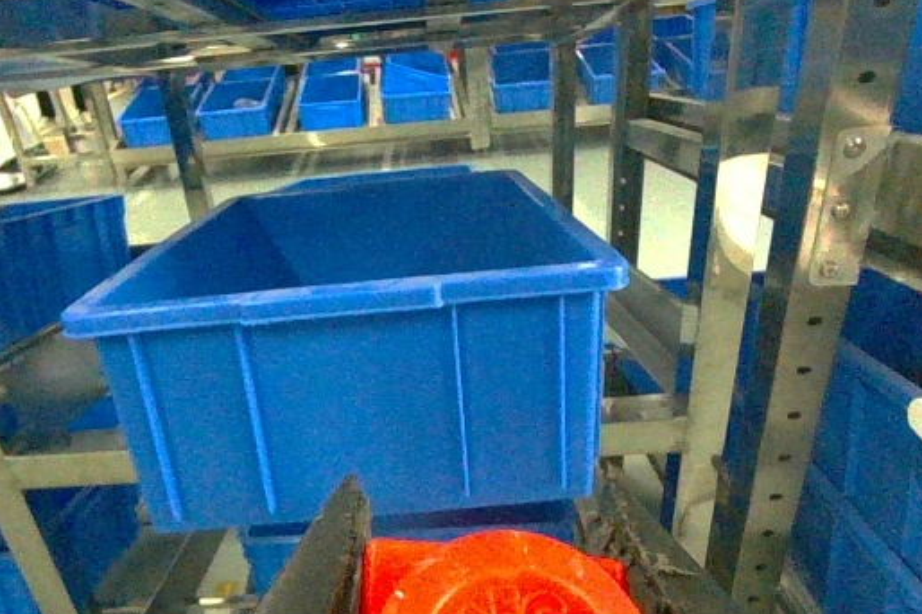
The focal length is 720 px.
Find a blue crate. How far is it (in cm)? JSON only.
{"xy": [325, 331], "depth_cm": 44.4}
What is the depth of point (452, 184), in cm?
88.0
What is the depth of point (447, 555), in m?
0.078
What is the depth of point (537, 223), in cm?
65.3
